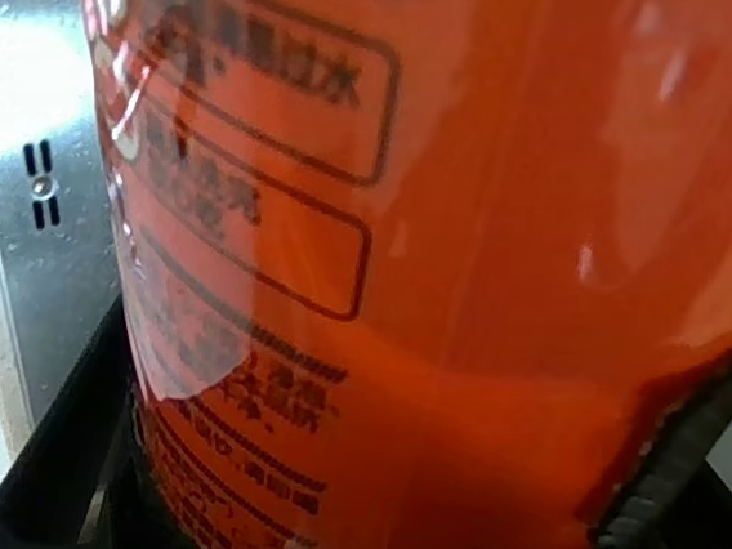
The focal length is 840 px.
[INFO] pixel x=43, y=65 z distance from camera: 394 mm.
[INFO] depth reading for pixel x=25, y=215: 426 mm.
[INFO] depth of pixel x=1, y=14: 372 mm.
